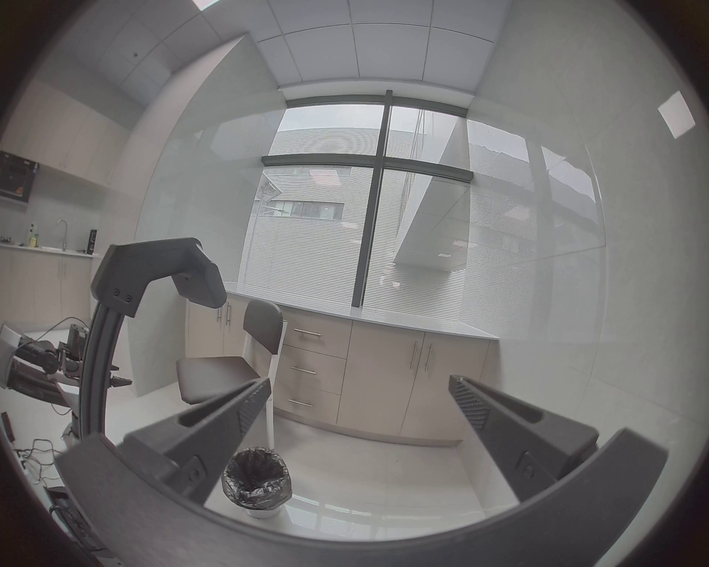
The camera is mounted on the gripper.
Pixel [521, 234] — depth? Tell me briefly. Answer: The depth is 775 mm.
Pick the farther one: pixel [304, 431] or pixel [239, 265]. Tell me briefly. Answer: It's pixel [239, 265].
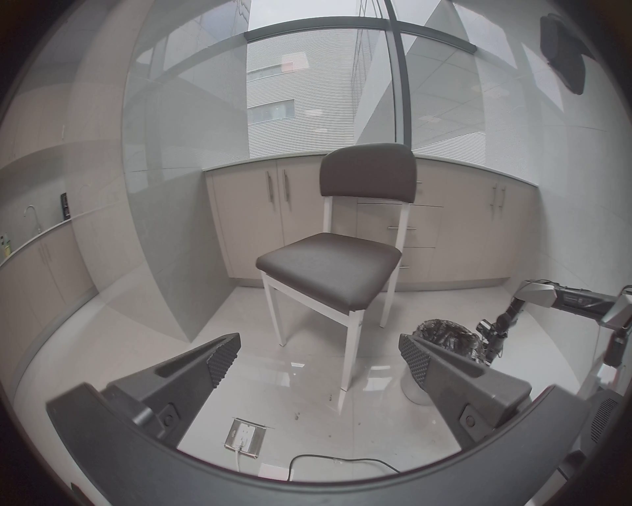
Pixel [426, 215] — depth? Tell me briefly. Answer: The depth is 753 mm.
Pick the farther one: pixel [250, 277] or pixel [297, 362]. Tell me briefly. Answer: It's pixel [250, 277].
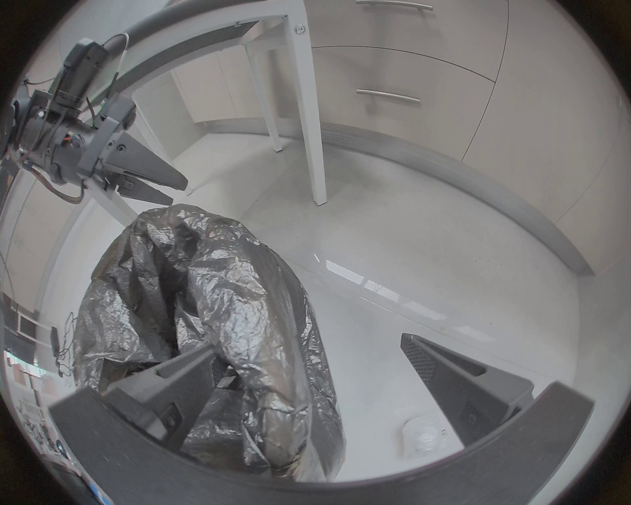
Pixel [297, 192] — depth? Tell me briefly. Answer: The depth is 460 mm.
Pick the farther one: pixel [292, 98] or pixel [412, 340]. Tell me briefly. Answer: It's pixel [292, 98].
